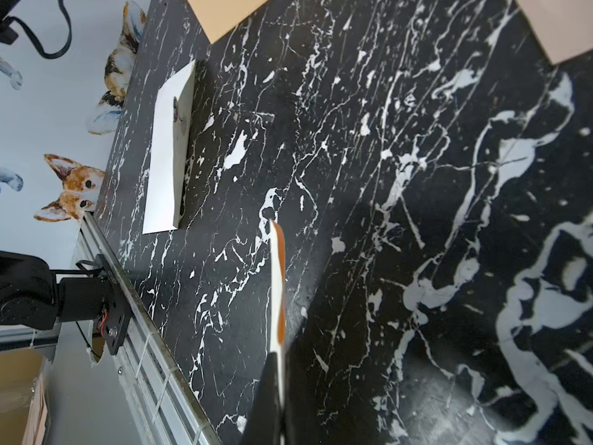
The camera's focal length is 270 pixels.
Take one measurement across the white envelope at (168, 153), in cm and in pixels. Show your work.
Actual size ≈ 21.7 cm
Edges: (161, 231), (177, 72)
Size in the image = √((177 − 161)² + (231 − 72)²) = 160 px
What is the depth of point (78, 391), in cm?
47.4
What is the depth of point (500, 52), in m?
0.134
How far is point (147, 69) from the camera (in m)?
0.511
